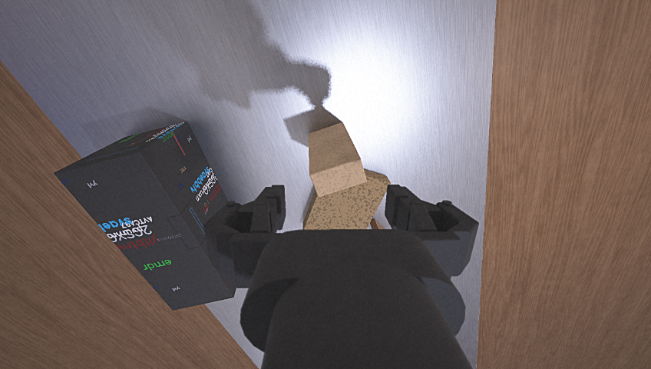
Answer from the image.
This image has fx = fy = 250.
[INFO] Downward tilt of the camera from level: 61°
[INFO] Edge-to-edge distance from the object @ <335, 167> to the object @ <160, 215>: 13.6 centimeters
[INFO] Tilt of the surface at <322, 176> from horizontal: 1°
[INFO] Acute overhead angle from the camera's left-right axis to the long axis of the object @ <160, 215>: 77°
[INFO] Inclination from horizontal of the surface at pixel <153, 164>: 89°
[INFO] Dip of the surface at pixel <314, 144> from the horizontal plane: 90°
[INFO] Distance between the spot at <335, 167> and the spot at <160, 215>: 17.8 centimeters
